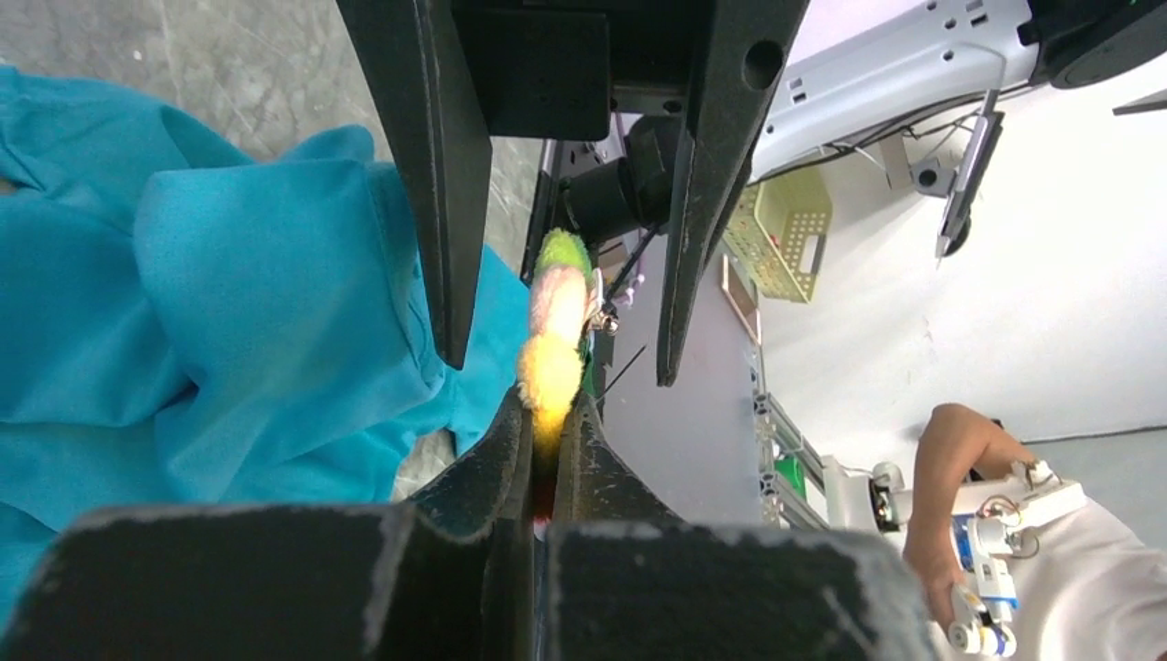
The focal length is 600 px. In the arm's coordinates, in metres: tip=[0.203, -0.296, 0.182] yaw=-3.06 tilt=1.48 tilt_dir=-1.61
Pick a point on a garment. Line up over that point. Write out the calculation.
Garment: pixel (225, 372)
Going straight down, the gripper lands at: (241, 496)
Gap right in the picture ≈ -0.049 m
Gap up in the picture ≈ 0.011 m
Picture right, in the arm's axes = (cos(yaw), sin(yaw)) = (cos(-3.06), sin(-3.06)) = (-0.997, -0.082)
Picture up, in the arm's axes = (-sin(yaw), cos(yaw)) = (0.082, -0.997)
Move = gap right × picture right + gap up × picture up = -0.049 × (-0.997, -0.082) + 0.011 × (0.082, -0.997) = (0.050, -0.007) m
New position = tip + move = (0.203, -0.296) + (0.050, -0.007) = (0.253, -0.303) m
Length of the move = √(0.050² + (-0.007)²) = 0.050 m
Lined up before the move (within 0.02 m)? 0.050 ≥ 0.02, so no
